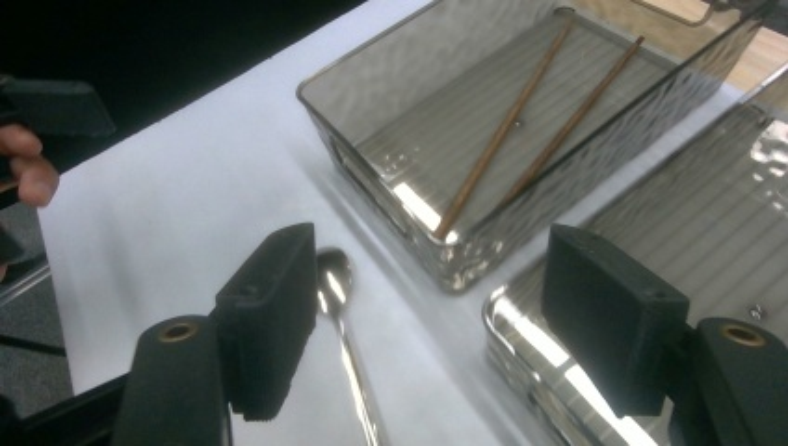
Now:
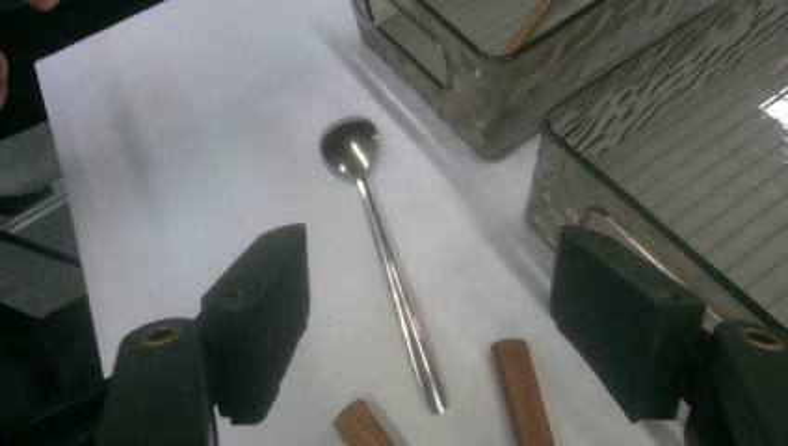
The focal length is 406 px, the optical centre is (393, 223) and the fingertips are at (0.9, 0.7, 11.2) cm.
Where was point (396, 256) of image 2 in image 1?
[370, 397]
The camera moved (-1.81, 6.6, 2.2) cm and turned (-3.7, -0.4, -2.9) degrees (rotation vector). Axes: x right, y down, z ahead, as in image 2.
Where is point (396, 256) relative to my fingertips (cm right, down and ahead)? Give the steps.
Same point in image 1: (370, 397)
Lens distortion: small
Corrected for the turn = (370, 397) rotated by (3.7, 0.4, 2.9) degrees = (365, 365)
Parallax in y = 365 - 256 = 109 px
Pixels from centre = 365 - 223 = 142 px
Depth = (focal length · move down - pixels from centre · move ahead) / parallax = (406 · 6.6 - 142 · 2.2) / 109 = (2679.6 - 312.4) / 109 = 2367.2 / 109 = 21.7 cm
Right of the camera = (x - centre x) · depth / focal length = (396 - 393) · 21.7 / 406 = 0.2 cm
Down from the camera = (y - centre y) · depth / focal length = (256 - 223) · 21.7 / 406 = 1.8 cm
From the fingertips = (right, down, depth) - fingertips = (0.2, 1.8, 21.7) - (0.9, 0.7, 11.2) = (-0.7, 1.1, 10.5) cm
Would the fingertips close on that exact spot? no
